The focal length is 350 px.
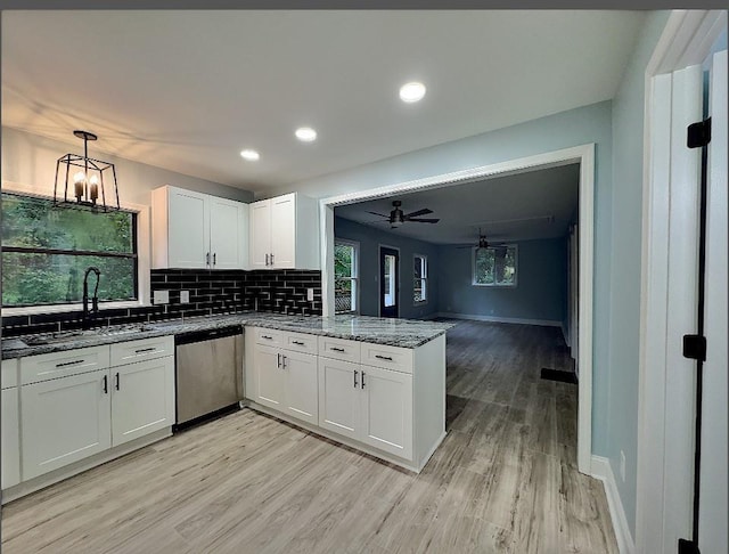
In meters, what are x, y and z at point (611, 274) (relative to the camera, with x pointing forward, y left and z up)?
(2.12, -1.52, 0.02)

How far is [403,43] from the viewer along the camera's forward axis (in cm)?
162

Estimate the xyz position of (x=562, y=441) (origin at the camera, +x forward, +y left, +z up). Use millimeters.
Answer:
(2617, -1498, -1247)

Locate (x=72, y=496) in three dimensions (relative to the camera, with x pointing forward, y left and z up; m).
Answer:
(2.06, 1.74, -1.31)

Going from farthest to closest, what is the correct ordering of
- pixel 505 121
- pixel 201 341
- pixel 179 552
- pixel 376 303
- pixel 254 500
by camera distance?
pixel 376 303
pixel 201 341
pixel 505 121
pixel 254 500
pixel 179 552

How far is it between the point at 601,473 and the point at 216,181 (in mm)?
4131

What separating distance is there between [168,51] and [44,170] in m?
1.68

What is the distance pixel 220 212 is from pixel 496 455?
322 centimetres

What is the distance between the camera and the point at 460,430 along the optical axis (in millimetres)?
2838

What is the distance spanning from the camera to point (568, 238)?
6.53m

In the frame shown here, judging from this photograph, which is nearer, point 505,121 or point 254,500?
point 254,500

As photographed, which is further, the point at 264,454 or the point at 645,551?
the point at 264,454

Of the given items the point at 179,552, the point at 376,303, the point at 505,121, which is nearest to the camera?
the point at 179,552

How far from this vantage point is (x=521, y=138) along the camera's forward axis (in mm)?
2414

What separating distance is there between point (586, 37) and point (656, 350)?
4.66ft

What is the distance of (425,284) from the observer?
376 inches

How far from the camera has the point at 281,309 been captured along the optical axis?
3938 millimetres

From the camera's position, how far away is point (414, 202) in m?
4.68

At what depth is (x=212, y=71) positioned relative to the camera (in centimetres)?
181

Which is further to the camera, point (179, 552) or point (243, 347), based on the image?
point (243, 347)

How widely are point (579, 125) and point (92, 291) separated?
12.5 ft

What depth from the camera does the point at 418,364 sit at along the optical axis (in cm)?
226

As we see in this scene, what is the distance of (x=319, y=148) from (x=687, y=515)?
296 centimetres
